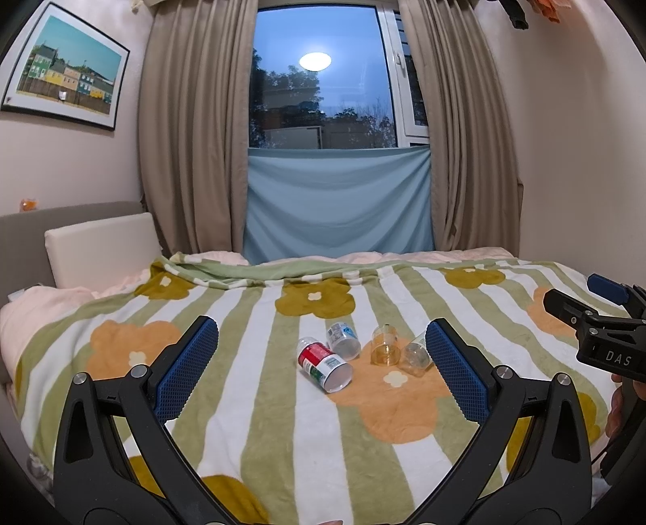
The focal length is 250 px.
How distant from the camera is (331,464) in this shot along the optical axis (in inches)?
9.61

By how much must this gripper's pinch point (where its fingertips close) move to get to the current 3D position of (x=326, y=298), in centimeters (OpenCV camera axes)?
(1.0, 11.7, 64.9)

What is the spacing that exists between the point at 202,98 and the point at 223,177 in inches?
16.93

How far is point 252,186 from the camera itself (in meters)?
1.26

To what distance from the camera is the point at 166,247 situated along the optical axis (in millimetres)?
1081

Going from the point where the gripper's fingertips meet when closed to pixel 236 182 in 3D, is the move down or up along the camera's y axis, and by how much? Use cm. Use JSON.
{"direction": "up", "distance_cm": 36.4}

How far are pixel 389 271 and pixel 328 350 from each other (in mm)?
524

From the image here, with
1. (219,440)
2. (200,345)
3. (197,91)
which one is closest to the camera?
(200,345)

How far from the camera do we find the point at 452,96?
3.501 feet

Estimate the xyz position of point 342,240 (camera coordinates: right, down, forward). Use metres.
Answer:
(0.107, -0.058, 1.386)

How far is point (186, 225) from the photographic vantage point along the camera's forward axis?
1087 millimetres

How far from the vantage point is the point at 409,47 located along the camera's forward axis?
3.557 feet

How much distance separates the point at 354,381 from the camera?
16.73 inches

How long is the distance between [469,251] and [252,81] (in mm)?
1624

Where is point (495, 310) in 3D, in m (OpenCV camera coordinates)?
(0.485, 0.168, 0.564)

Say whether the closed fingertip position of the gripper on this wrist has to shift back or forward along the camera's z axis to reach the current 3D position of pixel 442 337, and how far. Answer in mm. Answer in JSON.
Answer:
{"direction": "back", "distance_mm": 41}

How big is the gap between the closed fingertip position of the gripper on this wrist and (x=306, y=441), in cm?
29.4

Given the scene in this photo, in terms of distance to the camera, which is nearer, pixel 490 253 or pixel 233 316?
pixel 233 316

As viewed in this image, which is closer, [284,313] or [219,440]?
[219,440]

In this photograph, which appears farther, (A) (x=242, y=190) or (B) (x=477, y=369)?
(A) (x=242, y=190)

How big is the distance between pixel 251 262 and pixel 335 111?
1010mm

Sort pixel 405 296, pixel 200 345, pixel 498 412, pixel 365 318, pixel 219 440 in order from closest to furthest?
pixel 498 412 < pixel 200 345 < pixel 219 440 < pixel 365 318 < pixel 405 296

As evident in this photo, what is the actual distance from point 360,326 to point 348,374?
233 millimetres

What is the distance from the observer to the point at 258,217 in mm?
1300

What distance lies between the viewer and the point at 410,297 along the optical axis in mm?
731

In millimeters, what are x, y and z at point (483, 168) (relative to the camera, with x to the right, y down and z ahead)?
(970, -493, 1218)

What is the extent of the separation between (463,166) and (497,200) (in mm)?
341
